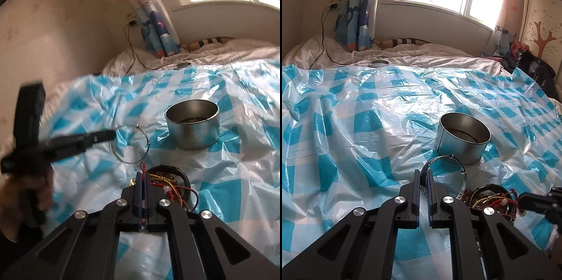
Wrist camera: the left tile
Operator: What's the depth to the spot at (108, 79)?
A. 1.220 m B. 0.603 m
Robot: B. 0.603 m
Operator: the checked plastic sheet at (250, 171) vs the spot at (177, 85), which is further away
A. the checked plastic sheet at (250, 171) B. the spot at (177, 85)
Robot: B. the spot at (177, 85)
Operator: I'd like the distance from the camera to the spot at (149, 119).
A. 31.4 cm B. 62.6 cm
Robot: A. 31.4 cm
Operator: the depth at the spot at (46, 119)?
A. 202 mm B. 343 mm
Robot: B. 343 mm
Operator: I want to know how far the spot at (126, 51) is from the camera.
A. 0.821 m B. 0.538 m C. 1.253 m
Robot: A. 0.821 m
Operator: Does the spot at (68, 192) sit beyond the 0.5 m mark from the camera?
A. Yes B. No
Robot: B. No
